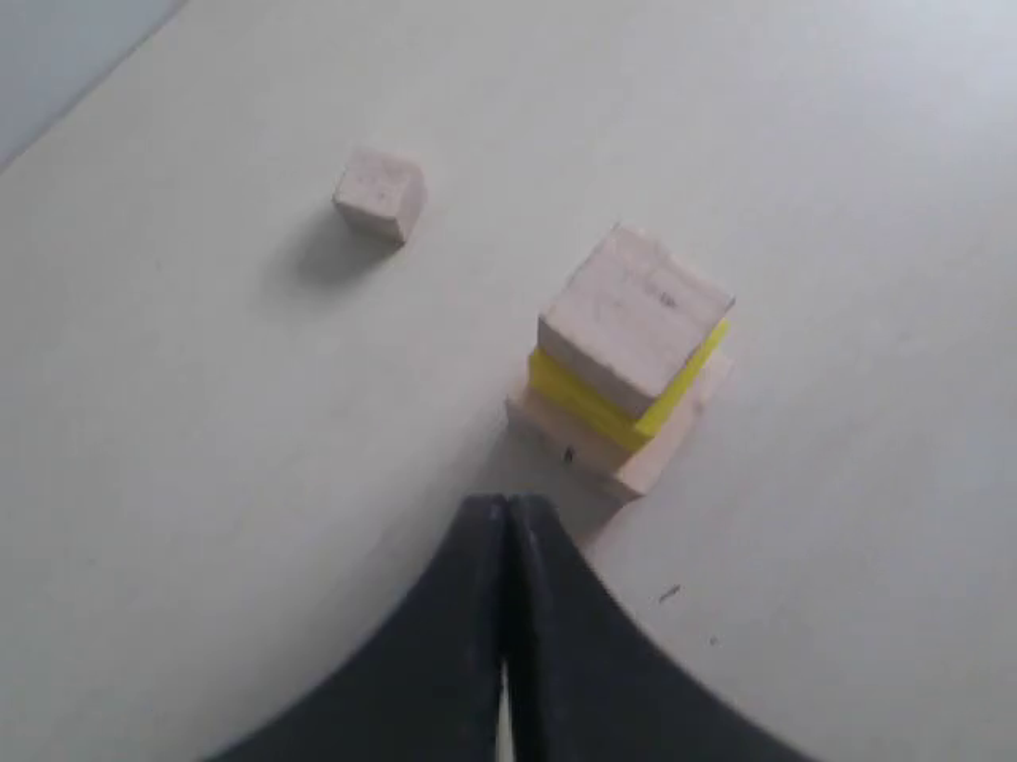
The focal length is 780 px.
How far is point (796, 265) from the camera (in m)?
0.473
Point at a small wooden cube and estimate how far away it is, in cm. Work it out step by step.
Position in the image: (383, 191)
Endpoints: (340, 181), (422, 207)
Size in pixels = √((422 - 340)² + (207 - 181)²) = 86 px
True size ≈ 5.1 cm
Distance = focal length × true size / size in pixels = 780 × 5.1 / 86 = 46.3 cm
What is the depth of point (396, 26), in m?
0.522
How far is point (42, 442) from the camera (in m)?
0.454
